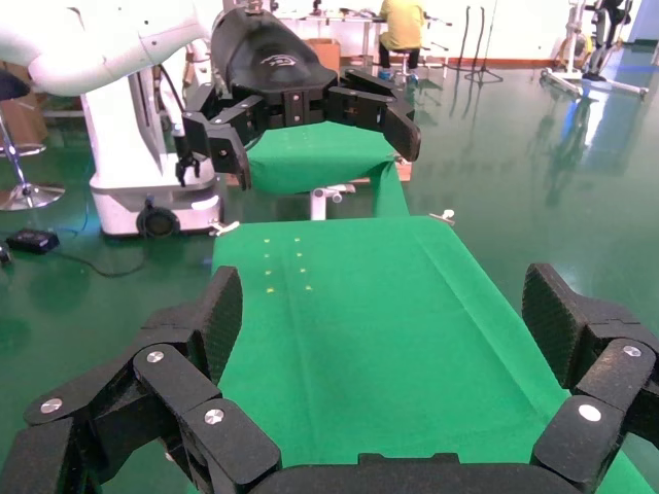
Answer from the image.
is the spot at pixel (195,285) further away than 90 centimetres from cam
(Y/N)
Y

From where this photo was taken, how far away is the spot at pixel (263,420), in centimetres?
~64.0 centimetres

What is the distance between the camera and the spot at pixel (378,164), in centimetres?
~144.1 centimetres

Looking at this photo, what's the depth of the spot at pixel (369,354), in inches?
~28.9 inches

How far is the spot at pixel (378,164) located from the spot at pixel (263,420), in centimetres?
~98.4 centimetres

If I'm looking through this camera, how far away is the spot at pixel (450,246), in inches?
~39.4 inches

